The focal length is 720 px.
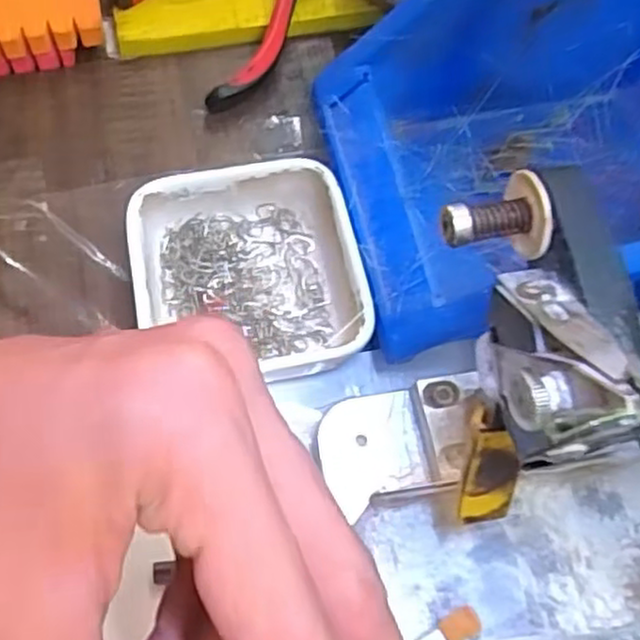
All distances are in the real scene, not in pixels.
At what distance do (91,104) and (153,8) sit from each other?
0.056 meters

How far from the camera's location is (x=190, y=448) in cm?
11.1

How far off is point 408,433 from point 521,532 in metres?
0.046

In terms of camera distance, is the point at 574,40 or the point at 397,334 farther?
the point at 574,40

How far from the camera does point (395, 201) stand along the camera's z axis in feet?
0.855

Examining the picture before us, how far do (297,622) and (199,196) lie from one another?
18.8cm

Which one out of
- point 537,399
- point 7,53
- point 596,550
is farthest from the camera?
point 7,53

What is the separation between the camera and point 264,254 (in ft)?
0.939

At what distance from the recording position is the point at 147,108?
0.314 meters

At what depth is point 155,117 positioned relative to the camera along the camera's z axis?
31.3cm

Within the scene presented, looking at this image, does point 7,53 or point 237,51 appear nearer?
point 7,53

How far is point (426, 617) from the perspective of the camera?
0.766 ft

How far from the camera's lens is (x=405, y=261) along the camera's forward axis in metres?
0.255

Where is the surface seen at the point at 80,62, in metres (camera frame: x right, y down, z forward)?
(-0.112, -0.120, 0.320)

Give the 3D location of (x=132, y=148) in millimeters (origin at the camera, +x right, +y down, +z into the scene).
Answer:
(-82, -76, 306)

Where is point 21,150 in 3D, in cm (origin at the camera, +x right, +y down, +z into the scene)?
(-13.1, -7.5, 30.2)

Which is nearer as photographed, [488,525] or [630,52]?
[488,525]

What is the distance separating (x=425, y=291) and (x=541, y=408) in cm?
11.1

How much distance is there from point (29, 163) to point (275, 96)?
0.372 feet

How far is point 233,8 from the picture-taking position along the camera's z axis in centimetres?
32.4

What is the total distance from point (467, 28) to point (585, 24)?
0.159 ft

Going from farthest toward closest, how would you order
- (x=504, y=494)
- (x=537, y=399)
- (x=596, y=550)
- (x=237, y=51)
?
(x=237, y=51)
(x=596, y=550)
(x=504, y=494)
(x=537, y=399)

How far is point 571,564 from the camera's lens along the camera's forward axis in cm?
24.1
